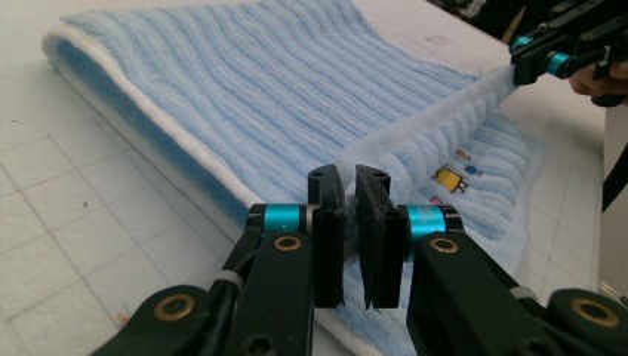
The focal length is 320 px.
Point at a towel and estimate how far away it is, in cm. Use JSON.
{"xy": [264, 89], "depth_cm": 20.8}
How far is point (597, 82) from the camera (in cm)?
26.5
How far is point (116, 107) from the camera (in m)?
0.163
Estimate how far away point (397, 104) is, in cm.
24.4
